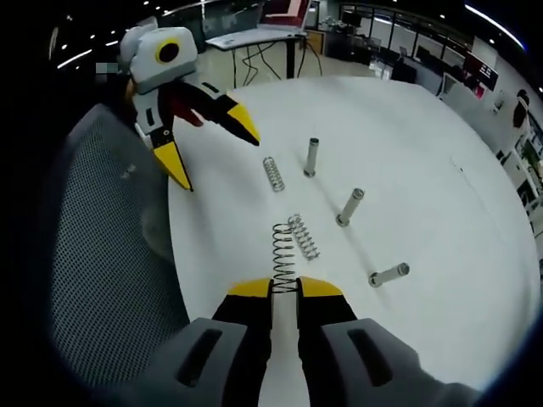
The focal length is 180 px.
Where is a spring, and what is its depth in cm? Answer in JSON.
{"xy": [302, 236], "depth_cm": 19.7}
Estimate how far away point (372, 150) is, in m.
0.279
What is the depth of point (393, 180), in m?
0.242
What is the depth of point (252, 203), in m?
0.224
